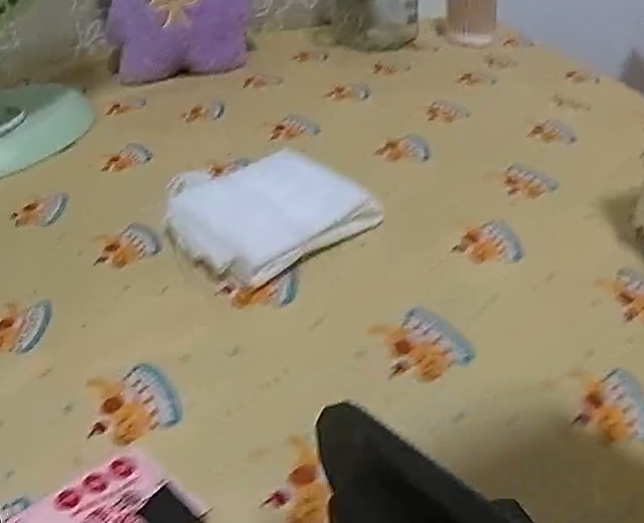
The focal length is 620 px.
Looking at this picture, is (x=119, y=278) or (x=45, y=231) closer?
(x=119, y=278)

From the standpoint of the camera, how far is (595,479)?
19.4cm

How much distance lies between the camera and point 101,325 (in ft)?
0.87

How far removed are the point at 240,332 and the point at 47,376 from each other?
85mm

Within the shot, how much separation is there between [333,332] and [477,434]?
0.08 metres

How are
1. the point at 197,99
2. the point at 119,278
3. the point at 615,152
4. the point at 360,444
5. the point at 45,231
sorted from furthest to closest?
the point at 197,99 > the point at 615,152 > the point at 45,231 > the point at 119,278 > the point at 360,444

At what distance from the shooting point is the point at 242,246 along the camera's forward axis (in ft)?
0.92

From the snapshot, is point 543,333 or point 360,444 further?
point 543,333

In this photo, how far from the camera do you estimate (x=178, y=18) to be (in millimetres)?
518

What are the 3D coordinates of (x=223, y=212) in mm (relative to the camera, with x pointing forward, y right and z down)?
(292, -46, -23)

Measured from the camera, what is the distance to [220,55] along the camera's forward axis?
0.55 metres

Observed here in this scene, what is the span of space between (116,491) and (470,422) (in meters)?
0.13

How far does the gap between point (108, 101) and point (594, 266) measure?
417 millimetres

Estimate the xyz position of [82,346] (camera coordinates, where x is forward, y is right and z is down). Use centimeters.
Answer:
(25.4, -10.4, 3.6)

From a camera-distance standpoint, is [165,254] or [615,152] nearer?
[165,254]

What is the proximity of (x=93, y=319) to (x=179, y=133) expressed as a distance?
8.30 inches

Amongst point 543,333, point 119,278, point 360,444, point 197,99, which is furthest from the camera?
point 197,99

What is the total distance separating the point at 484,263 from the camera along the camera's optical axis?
0.30 m

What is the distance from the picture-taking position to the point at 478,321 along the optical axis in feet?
0.86

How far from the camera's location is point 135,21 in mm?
517

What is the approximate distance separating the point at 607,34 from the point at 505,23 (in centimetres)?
19.5

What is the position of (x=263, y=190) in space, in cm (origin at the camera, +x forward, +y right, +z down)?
(30.7, -2.9, -3.5)

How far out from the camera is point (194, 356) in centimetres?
24.8
